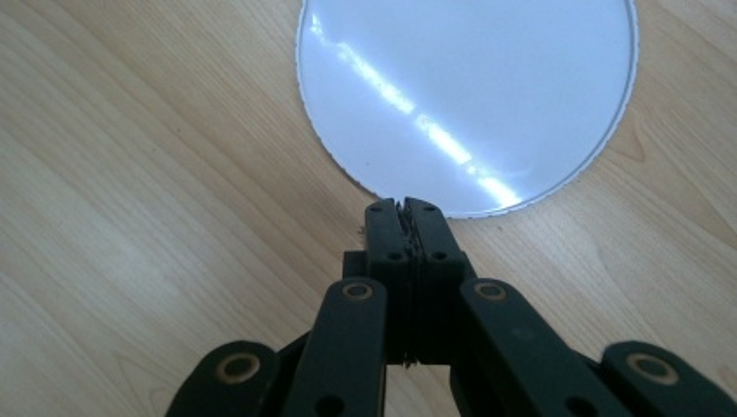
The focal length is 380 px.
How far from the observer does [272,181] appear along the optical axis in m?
0.208

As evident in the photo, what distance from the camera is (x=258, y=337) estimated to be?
212 mm

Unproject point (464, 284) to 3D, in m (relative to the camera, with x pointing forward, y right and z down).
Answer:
(0.076, 0.020, 0.015)

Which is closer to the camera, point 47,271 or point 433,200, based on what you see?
point 433,200

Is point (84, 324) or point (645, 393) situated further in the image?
point (84, 324)

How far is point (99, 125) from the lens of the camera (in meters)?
0.213

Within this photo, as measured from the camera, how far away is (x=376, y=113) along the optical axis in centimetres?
19.3

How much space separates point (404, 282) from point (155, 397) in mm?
209

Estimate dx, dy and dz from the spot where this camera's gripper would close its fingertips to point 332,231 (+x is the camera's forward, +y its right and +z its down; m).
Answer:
(0.095, -0.028, 0.004)

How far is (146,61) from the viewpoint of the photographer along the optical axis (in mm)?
210

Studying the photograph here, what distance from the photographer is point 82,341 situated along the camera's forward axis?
0.219 m

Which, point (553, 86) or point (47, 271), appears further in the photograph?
point (47, 271)

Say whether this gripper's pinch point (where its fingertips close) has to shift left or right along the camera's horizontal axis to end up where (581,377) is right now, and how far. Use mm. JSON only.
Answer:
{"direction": "right", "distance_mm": 20}

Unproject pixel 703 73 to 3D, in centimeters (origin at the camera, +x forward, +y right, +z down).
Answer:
(19.3, 17.3, -7.0)

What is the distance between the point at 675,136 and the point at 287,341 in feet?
0.769

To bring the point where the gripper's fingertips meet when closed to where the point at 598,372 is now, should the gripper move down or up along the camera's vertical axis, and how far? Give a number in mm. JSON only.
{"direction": "down", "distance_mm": 17}

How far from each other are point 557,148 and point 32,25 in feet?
0.973

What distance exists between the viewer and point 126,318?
21.7 centimetres

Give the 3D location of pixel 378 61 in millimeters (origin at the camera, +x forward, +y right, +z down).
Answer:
(193, 6, -76)

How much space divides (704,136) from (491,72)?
0.117 metres

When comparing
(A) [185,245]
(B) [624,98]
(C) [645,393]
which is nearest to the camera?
(C) [645,393]

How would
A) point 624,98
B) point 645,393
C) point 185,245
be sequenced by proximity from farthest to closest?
point 185,245
point 624,98
point 645,393

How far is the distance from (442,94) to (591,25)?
0.081 meters

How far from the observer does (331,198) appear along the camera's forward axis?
207mm

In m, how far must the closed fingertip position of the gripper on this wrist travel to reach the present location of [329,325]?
0.052

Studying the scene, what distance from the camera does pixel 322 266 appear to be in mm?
209

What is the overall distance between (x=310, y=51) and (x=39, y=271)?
0.666 ft
